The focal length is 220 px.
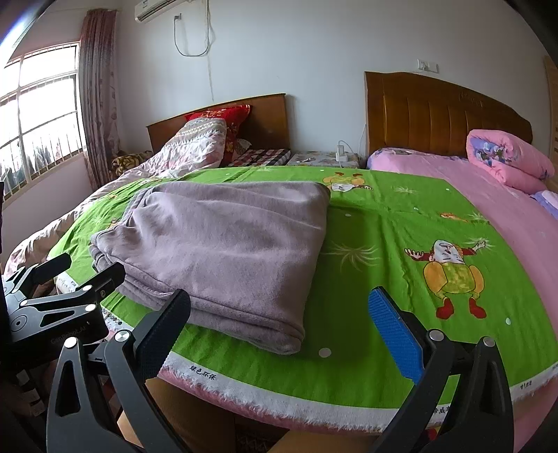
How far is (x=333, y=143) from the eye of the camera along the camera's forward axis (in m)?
1.555

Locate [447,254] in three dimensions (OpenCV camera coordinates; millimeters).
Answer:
(231, 33, 231)

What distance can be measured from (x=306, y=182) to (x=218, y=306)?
0.800 ft

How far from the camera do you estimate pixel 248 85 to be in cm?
144.9

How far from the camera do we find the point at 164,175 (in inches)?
42.09

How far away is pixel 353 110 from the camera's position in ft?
4.497

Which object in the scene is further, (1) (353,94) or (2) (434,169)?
(1) (353,94)

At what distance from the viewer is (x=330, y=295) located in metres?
0.206

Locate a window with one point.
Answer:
[42,115]

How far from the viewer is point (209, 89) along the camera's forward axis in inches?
59.77

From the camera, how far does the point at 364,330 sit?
0.166m

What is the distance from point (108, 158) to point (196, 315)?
2.487 metres

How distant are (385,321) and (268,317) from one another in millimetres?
82

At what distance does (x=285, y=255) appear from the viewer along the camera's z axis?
0.198 m

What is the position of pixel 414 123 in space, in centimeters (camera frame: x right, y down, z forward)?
(91.8, -73.2, 114.1)

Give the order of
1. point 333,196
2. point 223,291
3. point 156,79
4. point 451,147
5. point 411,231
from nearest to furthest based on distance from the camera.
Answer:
point 223,291 < point 411,231 < point 333,196 < point 451,147 < point 156,79

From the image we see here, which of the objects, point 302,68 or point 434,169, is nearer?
point 434,169

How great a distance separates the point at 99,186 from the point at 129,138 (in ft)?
2.407
